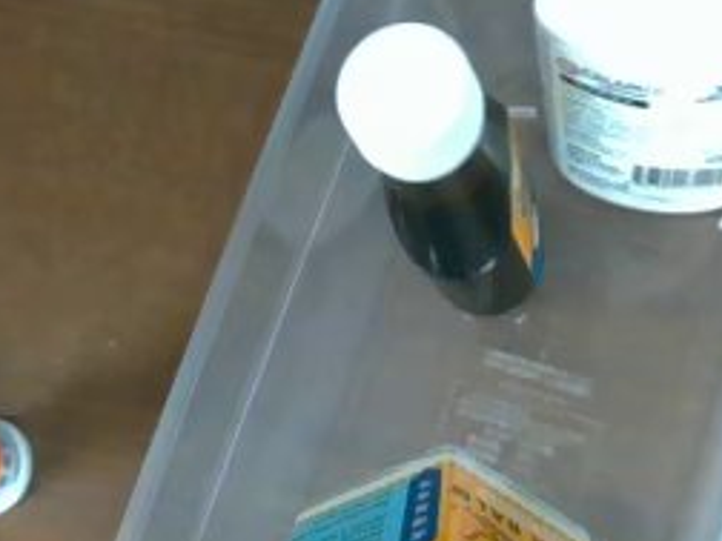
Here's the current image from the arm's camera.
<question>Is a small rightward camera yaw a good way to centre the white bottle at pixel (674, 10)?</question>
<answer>yes</answer>
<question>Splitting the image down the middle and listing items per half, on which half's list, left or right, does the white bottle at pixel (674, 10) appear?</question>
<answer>right</answer>
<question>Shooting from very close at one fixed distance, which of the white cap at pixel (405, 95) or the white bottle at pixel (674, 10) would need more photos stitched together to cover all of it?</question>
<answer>the white bottle</answer>
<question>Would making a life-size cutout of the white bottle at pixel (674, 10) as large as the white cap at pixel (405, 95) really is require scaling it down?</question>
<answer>yes</answer>
